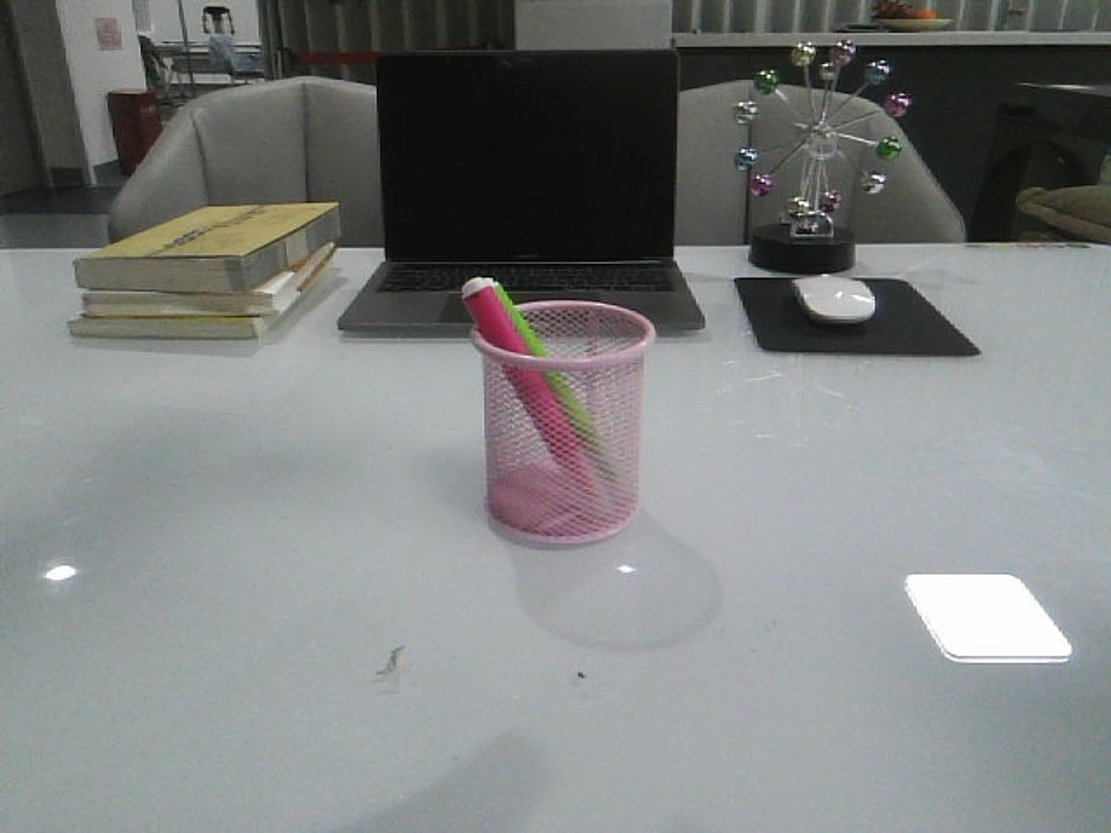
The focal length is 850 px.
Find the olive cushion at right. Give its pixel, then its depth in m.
(1084, 209), 1.557 m
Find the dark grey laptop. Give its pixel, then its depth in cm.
(554, 174), 86.6 cm
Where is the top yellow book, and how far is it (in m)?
(228, 255), 0.680 m
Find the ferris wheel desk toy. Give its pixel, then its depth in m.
(806, 238), 0.878 m
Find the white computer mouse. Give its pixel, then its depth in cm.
(834, 299), 70.5 cm
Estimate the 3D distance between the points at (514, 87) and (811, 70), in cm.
29.3
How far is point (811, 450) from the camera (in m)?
0.517
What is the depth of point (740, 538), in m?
0.429
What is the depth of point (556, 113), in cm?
85.4
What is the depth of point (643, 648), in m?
0.356
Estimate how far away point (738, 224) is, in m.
1.136
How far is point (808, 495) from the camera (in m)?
0.468
